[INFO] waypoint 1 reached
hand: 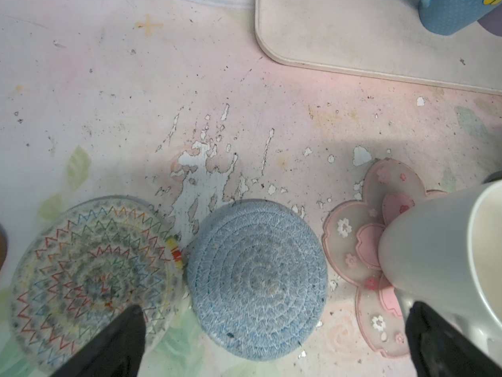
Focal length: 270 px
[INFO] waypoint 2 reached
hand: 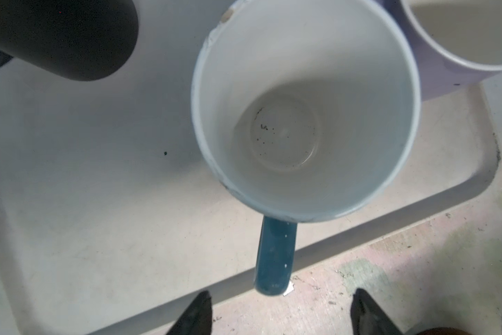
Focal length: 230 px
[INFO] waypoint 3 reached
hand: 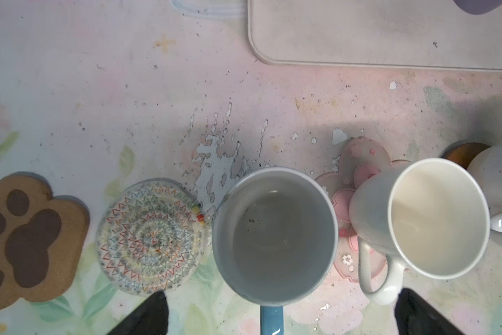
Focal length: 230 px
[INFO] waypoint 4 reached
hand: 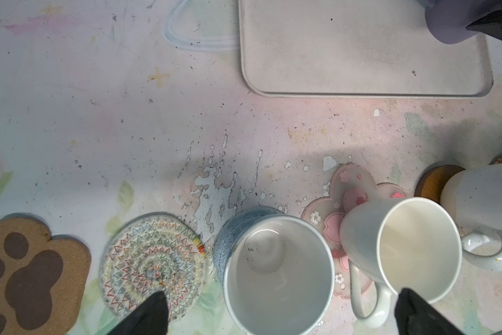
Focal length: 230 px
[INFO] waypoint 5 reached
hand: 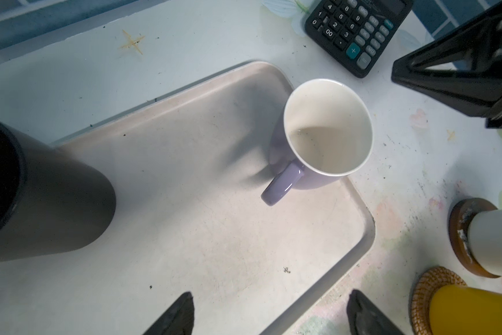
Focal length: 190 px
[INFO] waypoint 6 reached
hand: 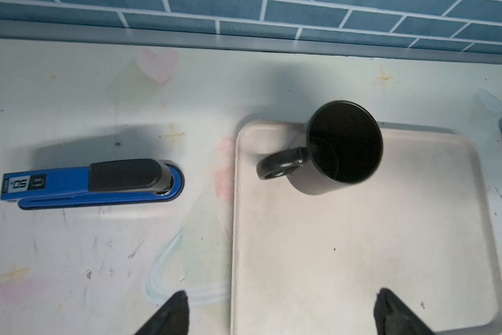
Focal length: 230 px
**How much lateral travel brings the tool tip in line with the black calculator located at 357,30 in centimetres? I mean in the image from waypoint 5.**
right by 13.5 cm

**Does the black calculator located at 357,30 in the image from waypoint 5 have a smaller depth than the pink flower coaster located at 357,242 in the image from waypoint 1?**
no

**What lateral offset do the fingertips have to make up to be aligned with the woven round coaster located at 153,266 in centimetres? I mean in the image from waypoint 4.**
left by 13.3 cm

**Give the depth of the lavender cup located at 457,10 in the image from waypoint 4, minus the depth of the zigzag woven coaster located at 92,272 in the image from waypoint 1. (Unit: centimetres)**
12.9 cm

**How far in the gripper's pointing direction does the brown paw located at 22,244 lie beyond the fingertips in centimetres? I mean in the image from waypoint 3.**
10.6 cm

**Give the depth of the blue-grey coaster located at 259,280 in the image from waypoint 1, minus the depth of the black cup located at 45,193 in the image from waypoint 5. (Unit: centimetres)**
8.7 cm

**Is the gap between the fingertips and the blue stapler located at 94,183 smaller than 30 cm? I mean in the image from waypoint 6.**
yes

